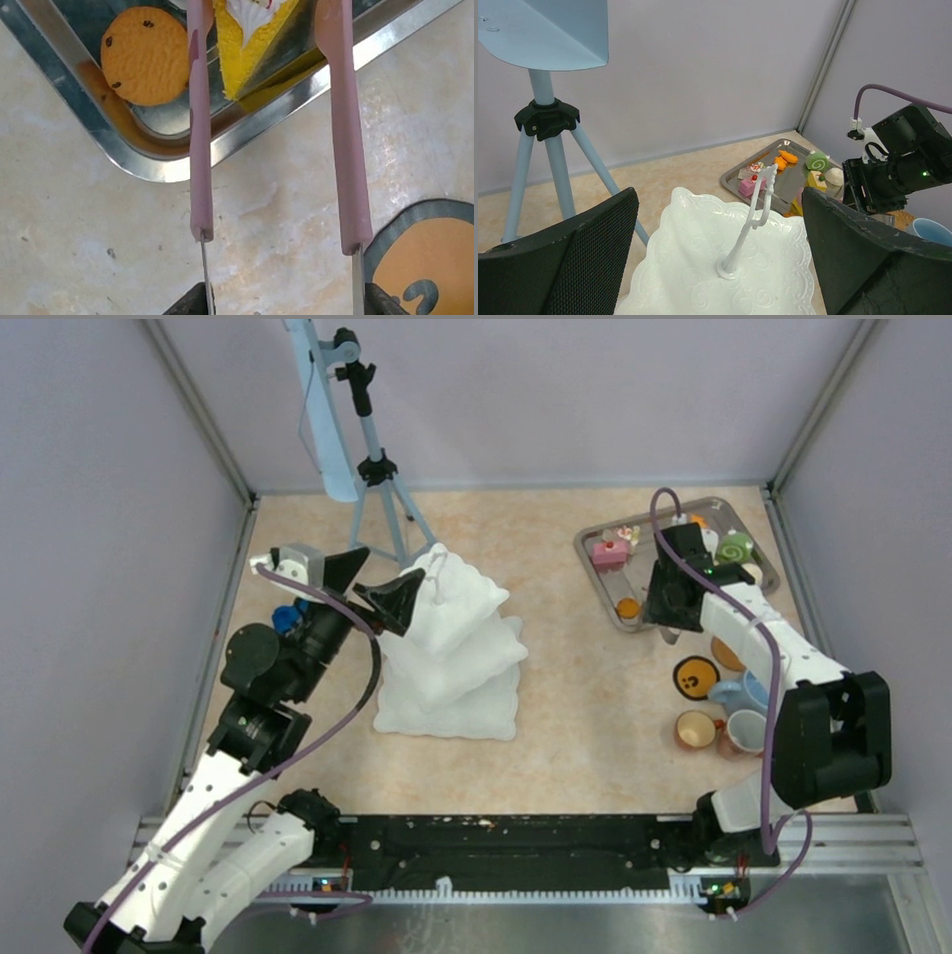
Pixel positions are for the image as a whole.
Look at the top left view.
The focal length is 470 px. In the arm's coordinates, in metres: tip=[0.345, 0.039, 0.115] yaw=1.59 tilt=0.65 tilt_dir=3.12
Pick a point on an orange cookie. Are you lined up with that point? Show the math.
Orange cookie: pixel (144, 55)
Going straight down, the gripper lands at: (287, 226)
Error right in the image ≈ -0.065 m
Error up in the image ≈ 0.082 m
Image right, in the arm's axes = (cos(yaw), sin(yaw)) = (cos(1.59), sin(1.59)) = (-0.019, 1.000)
Image up, in the arm's axes = (-sin(yaw), cos(yaw)) = (-1.000, -0.019)
Move = error right × image right + error up × image up = -0.065 × (-0.019, 1.000) + 0.082 × (-1.000, -0.019) = (-0.081, -0.067) m
Target = tip + move = (0.345, 0.039) + (-0.081, -0.067) = (0.264, -0.028) m
Length of the move = √((-0.081)² + (-0.067)²) = 0.105 m
Lined up (within 0.02 m)? 0.105 ≥ 0.02, so no
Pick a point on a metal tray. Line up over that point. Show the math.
Metal tray: pixel (158, 165)
Going straight down, the gripper lands at: (287, 226)
Error right in the image ≈ -0.061 m
Error up in the image ≈ 0.033 m
Image right, in the arm's axes = (cos(yaw), sin(yaw)) = (cos(1.59), sin(1.59)) = (-0.019, 1.000)
Image up, in the arm's axes = (-sin(yaw), cos(yaw)) = (-1.000, -0.019)
Move = error right × image right + error up × image up = -0.061 × (-0.019, 1.000) + 0.033 × (-1.000, -0.019) = (-0.032, -0.062) m
Target = tip + move = (0.345, 0.039) + (-0.032, -0.062) = (0.313, -0.023) m
Length of the move = √((-0.032)² + (-0.062)²) = 0.070 m
Already lined up (within 0.02 m)? 0.070 ≥ 0.02, so no
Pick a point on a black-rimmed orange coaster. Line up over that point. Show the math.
Black-rimmed orange coaster: pixel (436, 268)
Going straight down, the gripper lands at: (287, 226)
Error right in the image ≈ 0.081 m
Error up in the image ≈ -0.023 m
Image right, in the arm's axes = (cos(yaw), sin(yaw)) = (cos(1.59), sin(1.59)) = (-0.019, 1.000)
Image up, in the arm's axes = (-sin(yaw), cos(yaw)) = (-1.000, -0.019)
Move = error right × image right + error up × image up = 0.081 × (-0.019, 1.000) + (-0.023) × (-1.000, -0.019) = (0.021, 0.081) m
Target = tip + move = (0.345, 0.039) + (0.021, 0.081) = (0.366, 0.120) m
Length of the move = √(0.021² + 0.081²) = 0.084 m
Already lined up (within 0.02 m)? 0.084 ≥ 0.02, so no
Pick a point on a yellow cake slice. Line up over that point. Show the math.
Yellow cake slice: pixel (261, 14)
Going straight down, the gripper lands at: (287, 226)
Error right in the image ≈ -0.012 m
Error up in the image ≈ 0.096 m
Image right, in the arm's axes = (cos(yaw), sin(yaw)) = (cos(1.59), sin(1.59)) = (-0.019, 1.000)
Image up, in the arm's axes = (-sin(yaw), cos(yaw)) = (-1.000, -0.019)
Move = error right × image right + error up × image up = -0.012 × (-0.019, 1.000) + 0.096 × (-1.000, -0.019) = (-0.096, -0.014) m
Target = tip + move = (0.345, 0.039) + (-0.096, -0.014) = (0.249, 0.025) m
Length of the move = √((-0.096)² + (-0.014)²) = 0.097 m
Already lined up (within 0.02 m)? 0.097 ≥ 0.02, so no
